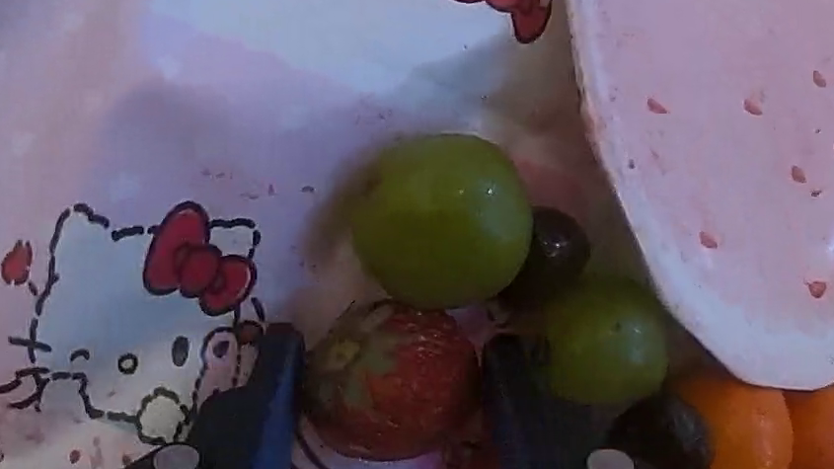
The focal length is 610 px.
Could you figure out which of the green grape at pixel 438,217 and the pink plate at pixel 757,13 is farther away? the pink plate
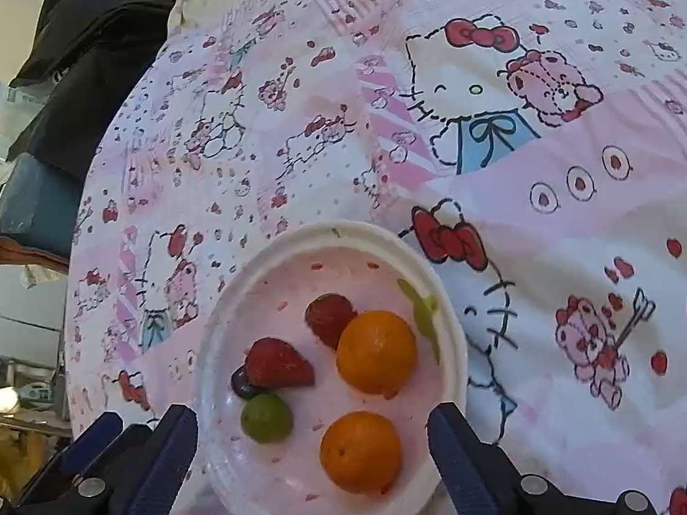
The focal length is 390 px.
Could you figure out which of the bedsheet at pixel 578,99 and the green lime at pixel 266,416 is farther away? the green lime
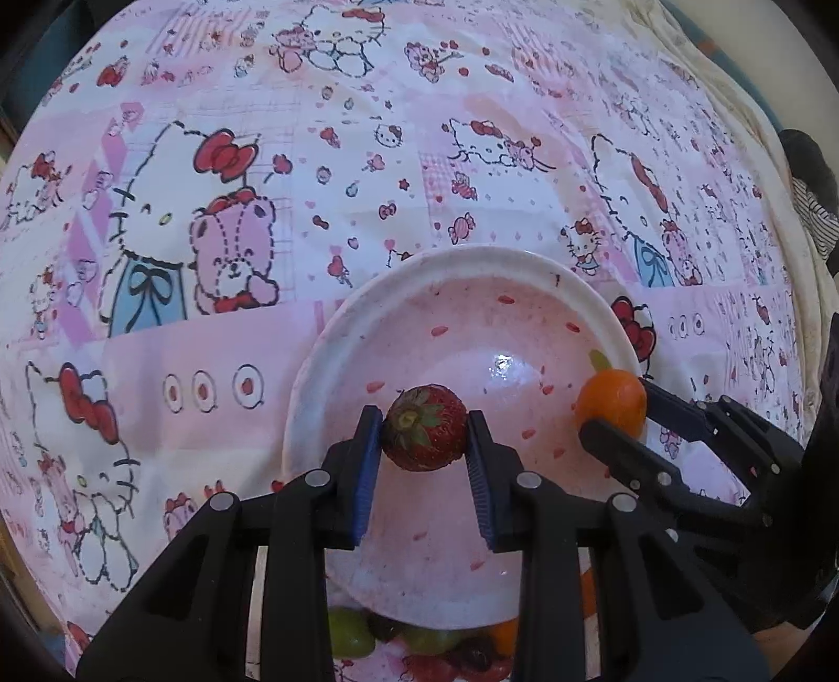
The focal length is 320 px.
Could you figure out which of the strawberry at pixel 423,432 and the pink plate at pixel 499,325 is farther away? the pink plate
